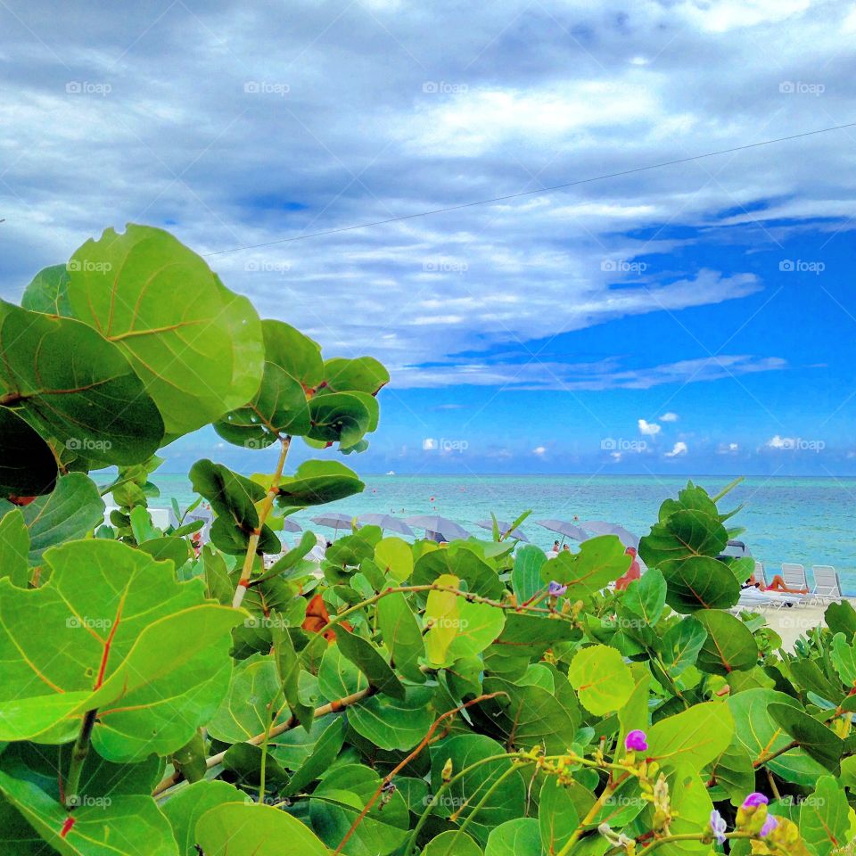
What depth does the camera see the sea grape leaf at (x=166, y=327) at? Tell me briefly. Looks like 88.9 cm.
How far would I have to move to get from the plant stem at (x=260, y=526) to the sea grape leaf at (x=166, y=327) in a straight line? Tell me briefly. About 50.2 cm.
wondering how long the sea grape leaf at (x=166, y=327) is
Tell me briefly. About 17.6 cm.
